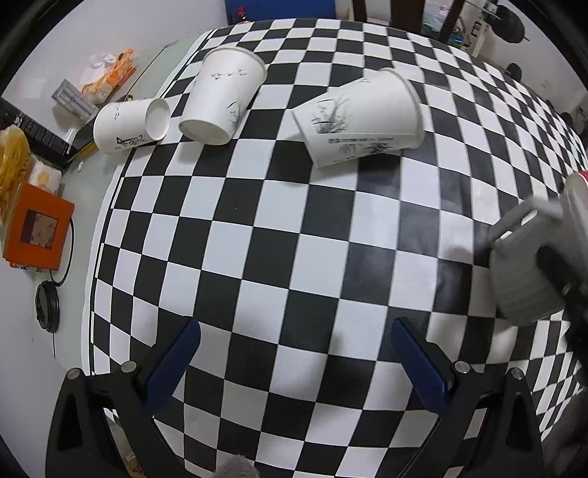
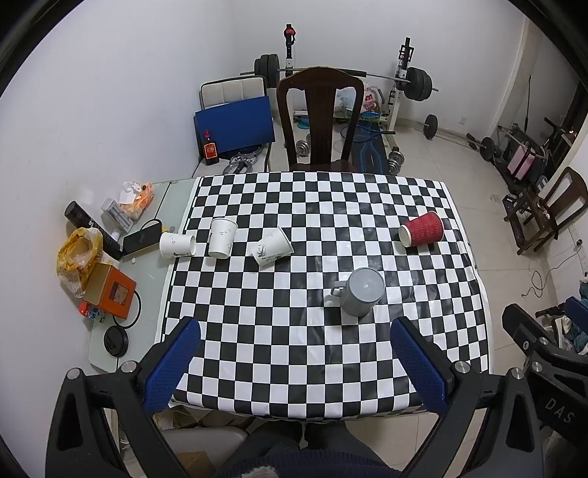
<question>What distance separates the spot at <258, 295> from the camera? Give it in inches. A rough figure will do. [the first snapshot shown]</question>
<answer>7</answer>
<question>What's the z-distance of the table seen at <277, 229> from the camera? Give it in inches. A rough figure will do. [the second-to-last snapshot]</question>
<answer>7</answer>
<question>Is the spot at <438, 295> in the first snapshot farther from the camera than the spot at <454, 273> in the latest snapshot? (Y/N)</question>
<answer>N</answer>
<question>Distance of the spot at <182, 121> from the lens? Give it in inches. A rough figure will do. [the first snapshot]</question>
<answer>7</answer>
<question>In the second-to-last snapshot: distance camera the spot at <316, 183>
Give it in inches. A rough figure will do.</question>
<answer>8</answer>
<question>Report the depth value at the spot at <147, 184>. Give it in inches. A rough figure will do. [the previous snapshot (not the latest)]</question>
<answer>9</answer>
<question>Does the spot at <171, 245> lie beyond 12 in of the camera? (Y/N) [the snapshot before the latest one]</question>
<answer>N</answer>
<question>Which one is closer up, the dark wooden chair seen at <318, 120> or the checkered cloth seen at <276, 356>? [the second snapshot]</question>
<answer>checkered cloth</answer>
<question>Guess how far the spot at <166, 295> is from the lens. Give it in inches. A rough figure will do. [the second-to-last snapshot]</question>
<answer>7</answer>
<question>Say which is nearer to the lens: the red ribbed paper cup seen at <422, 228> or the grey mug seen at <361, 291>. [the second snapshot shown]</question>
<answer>grey mug</answer>
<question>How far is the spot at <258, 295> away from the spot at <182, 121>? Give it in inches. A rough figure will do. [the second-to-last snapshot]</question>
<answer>7</answer>
